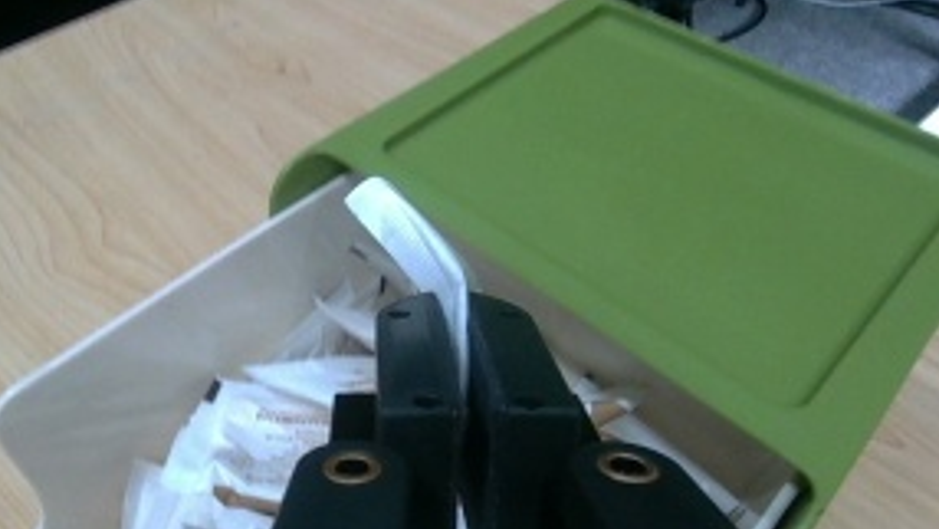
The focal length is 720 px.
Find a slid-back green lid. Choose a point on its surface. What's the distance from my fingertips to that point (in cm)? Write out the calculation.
Where the fingertips would meet: at (432, 366), depth ≈ 11.2 cm
Slid-back green lid: at (753, 225), depth ≈ 17.4 cm
Ahead = object depth - fingertip depth = 17.4 - 11.2 = 6.2 cm
Right of the fingertips ≈ 8.3 cm
Down from the fingertips ≈ -3.1 cm
Distance = sqrt(ahead^2 + right^2 + down^2) = sqrt(6.2^2 + 8.3^2 + (-3.1)^2) = 10.8 cm
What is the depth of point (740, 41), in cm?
156.3
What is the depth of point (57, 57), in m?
0.449
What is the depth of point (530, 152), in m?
0.191
